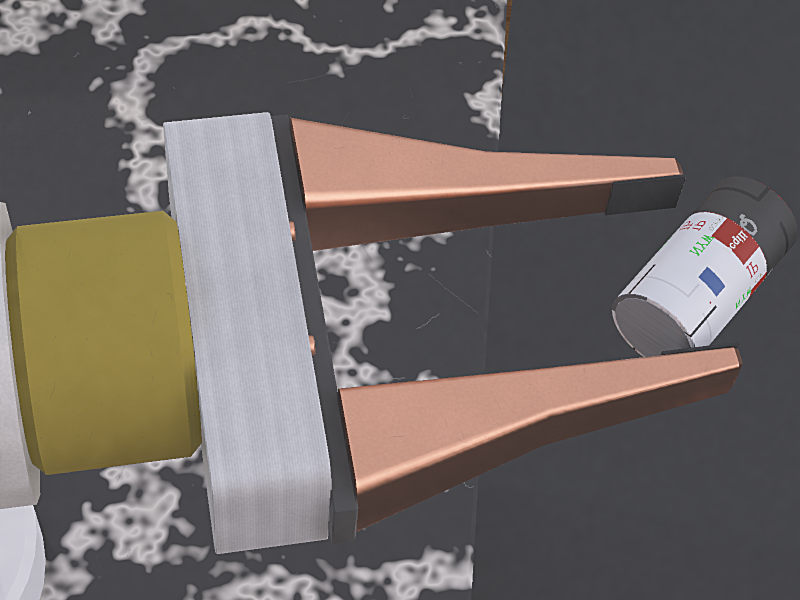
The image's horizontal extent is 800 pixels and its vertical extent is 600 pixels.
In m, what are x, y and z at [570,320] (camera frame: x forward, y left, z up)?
(1.979, -0.188, -0.023)

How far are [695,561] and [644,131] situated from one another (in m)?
0.56

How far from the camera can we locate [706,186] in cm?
209.1

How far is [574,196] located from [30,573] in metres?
0.36

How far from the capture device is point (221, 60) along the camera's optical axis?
95.2cm

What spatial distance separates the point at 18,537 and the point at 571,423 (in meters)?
0.37

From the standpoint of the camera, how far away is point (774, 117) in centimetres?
215.3

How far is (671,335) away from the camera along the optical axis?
1.506 ft

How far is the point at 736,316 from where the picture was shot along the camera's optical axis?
1988mm

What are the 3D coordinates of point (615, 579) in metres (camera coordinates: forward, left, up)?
(1.802, -0.216, -0.281)

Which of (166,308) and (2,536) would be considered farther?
(2,536)

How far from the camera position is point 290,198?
46.9cm

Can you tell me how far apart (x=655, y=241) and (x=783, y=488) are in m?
0.34

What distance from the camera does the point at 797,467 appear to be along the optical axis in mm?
1881

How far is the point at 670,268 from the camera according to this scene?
46.1 cm

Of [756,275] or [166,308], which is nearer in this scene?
[166,308]

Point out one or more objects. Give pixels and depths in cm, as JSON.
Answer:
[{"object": "battery", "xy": [706, 269], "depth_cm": 46.0}]

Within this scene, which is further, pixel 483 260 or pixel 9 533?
pixel 483 260
